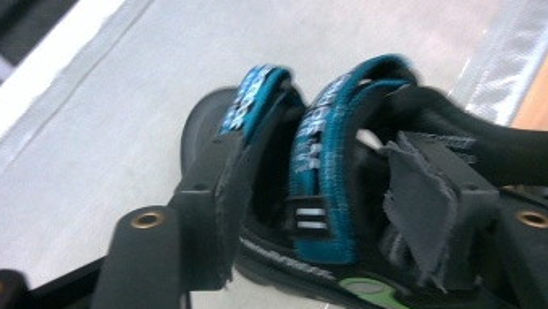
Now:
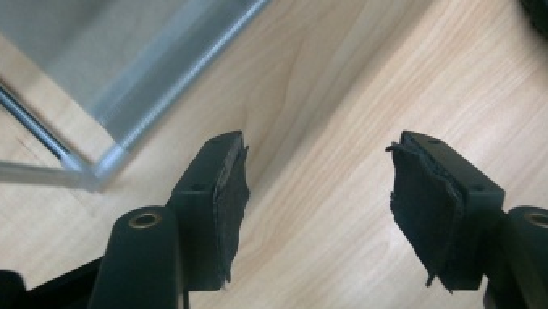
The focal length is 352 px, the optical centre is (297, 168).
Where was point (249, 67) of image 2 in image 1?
out of view
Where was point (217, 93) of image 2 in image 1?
out of view
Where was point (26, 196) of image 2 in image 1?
out of view
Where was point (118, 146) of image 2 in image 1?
out of view
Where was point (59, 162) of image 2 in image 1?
out of view
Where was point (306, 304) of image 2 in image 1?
out of view
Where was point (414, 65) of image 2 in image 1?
out of view
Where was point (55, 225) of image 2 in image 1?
out of view
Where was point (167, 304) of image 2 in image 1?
on the gripper
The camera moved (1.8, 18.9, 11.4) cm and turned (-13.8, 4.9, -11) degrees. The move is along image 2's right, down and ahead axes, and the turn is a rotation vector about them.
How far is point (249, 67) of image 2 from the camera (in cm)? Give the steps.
Same point in image 1: out of view, so can't triangulate
Estimated depth ~ 23.7 cm
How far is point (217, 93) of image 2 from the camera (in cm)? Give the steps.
Same point in image 1: out of view, so can't triangulate
Estimated depth ~ 23.5 cm
